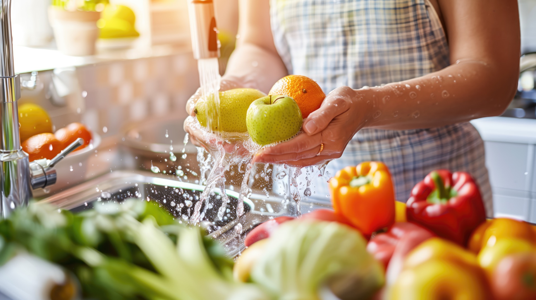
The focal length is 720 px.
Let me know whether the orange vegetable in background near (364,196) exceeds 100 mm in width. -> no
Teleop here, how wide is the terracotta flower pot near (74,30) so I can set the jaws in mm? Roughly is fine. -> 134 mm
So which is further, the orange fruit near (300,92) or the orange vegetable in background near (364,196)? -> the orange fruit
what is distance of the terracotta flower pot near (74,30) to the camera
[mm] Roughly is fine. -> 1557 mm
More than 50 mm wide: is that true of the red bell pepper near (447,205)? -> yes
